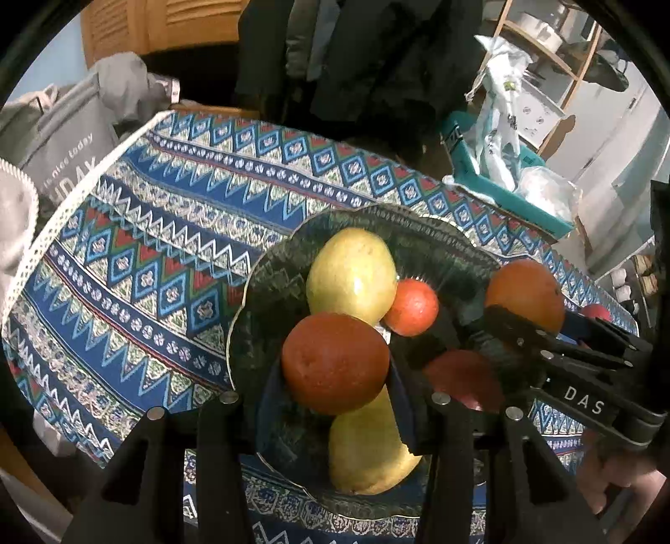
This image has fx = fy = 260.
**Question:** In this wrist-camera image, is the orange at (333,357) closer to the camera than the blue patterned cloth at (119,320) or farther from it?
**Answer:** closer

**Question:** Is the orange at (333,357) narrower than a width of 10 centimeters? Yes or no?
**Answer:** yes

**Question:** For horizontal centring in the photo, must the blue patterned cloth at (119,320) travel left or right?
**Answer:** right

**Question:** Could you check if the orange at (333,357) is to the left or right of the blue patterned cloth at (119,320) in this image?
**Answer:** right

